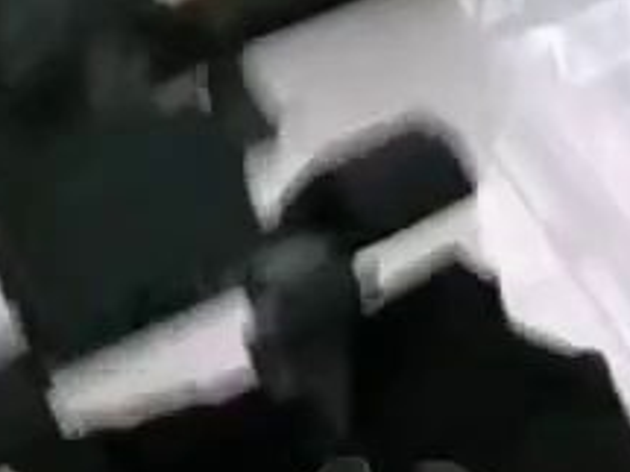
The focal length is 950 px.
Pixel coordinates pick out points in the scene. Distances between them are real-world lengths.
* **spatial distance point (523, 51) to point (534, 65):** 1.8 cm
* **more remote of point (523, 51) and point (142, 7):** point (523, 51)
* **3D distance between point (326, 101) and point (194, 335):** 18.4 cm
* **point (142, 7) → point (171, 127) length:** 5.8 cm
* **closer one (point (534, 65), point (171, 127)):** point (171, 127)
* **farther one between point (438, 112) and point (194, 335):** point (438, 112)
